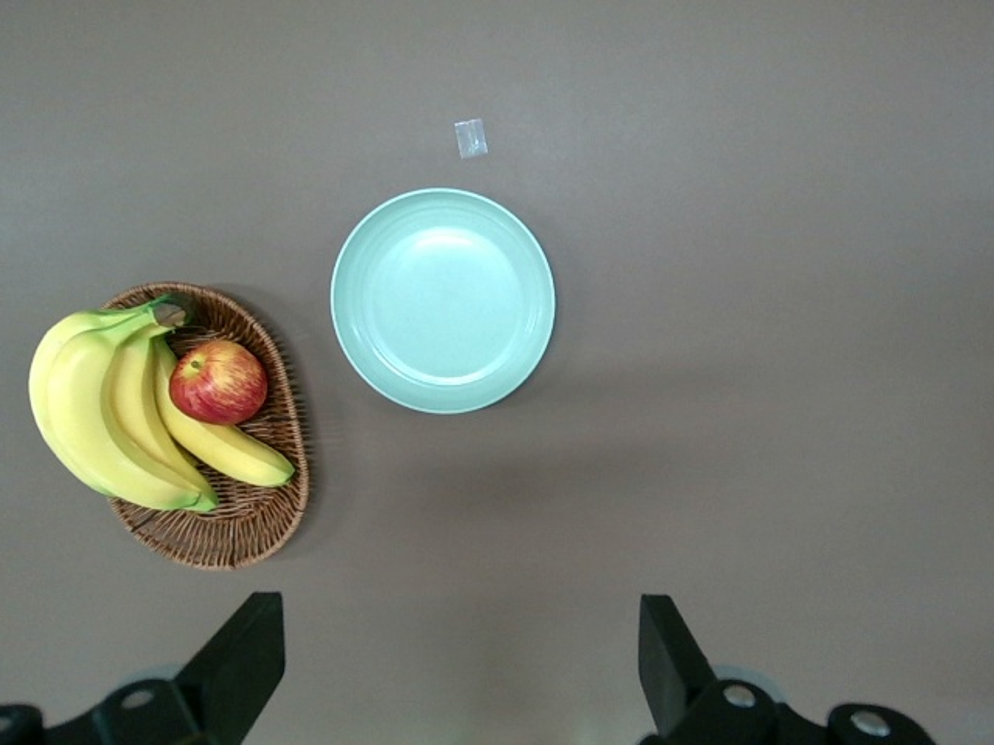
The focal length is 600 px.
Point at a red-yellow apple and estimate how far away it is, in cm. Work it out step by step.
Pixel: (219, 384)
Endpoints: (178, 362), (262, 403)
Apparent size = sqrt((262 - 178)^2 + (403 - 362)^2) = 93 px
Physical size: about 7.7 cm
Depth = focal length * physical size / apparent size = 600 * 7.7 / 93 = 49.7 cm
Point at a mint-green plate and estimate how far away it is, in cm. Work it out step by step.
Pixel: (443, 294)
Endpoints: (331, 300), (553, 300)
Apparent size = 553 - 331 = 222 px
Physical size: about 19.6 cm
Depth = focal length * physical size / apparent size = 600 * 19.6 / 222 = 53.0 cm
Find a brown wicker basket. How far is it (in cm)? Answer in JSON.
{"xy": [250, 523], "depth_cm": 59.6}
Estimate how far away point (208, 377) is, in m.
0.503
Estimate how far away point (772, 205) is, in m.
0.519
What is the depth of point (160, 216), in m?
0.549
